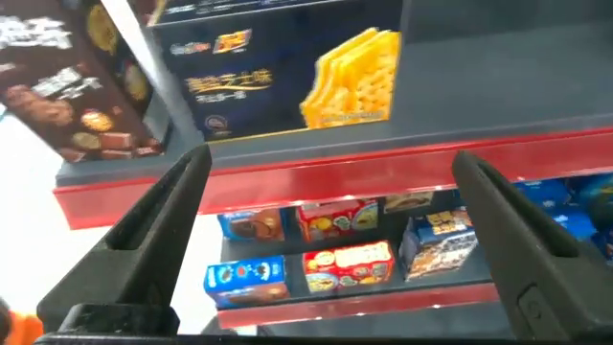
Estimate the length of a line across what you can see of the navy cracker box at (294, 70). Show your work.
Real span: about 15.0 cm
Endpoints: (170, 70), (395, 70)
Span in the image = 395 - 170 = 225 px
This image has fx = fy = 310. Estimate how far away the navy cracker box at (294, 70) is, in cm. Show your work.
Distance = focal length * real span / span in the image = 310 * 15.0 / 225 = 20.7 cm
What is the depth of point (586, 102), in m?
0.252
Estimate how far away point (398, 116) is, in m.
0.255
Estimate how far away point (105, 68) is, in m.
0.191
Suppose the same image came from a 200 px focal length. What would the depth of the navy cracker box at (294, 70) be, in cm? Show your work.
Distance = focal length * real span / span in the image = 200 * 15.0 / 225 = 13.3 cm
